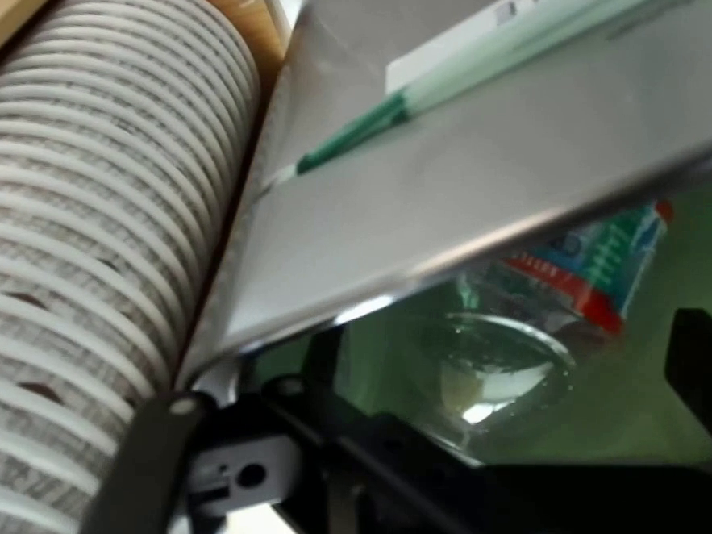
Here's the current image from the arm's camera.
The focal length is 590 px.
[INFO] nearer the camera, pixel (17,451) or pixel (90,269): pixel (17,451)
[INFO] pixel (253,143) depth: 25.4 cm
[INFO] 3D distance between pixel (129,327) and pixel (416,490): 9.7 cm
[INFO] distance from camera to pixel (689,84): 8.0 cm
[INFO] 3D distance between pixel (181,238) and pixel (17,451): 7.7 cm
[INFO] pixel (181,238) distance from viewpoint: 18.1 cm
